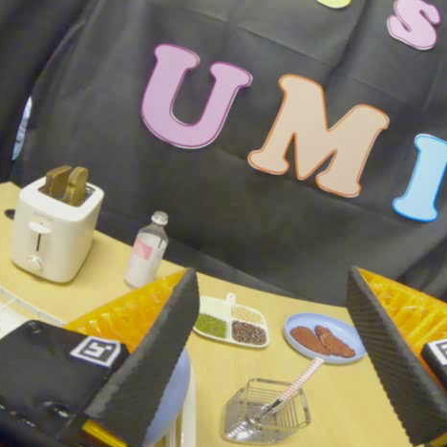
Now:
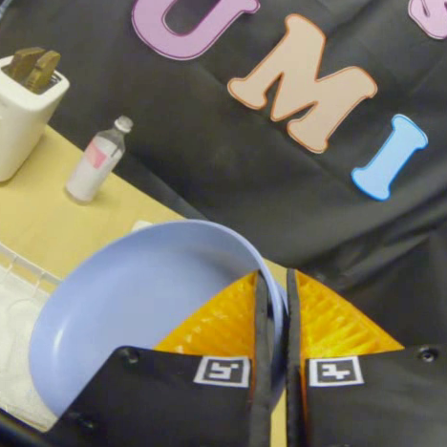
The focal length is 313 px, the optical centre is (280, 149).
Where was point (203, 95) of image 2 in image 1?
[229, 174]
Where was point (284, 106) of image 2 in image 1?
[306, 163]
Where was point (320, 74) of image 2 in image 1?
[330, 123]
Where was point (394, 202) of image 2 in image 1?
[445, 217]
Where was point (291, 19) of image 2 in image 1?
[285, 80]
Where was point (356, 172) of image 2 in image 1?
[397, 202]
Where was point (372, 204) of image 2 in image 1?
[423, 227]
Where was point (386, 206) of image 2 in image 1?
[438, 224]
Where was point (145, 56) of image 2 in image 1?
[166, 151]
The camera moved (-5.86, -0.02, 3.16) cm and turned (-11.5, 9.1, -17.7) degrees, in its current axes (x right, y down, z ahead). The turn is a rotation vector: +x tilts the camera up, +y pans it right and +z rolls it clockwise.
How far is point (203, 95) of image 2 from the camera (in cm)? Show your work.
Same point in image 1: (229, 174)
Lens distortion: too large to triangulate
Depth ~ 82.6 cm
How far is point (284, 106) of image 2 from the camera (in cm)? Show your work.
Same point in image 1: (306, 163)
Lens distortion: too large to triangulate
Depth ~ 87.9 cm
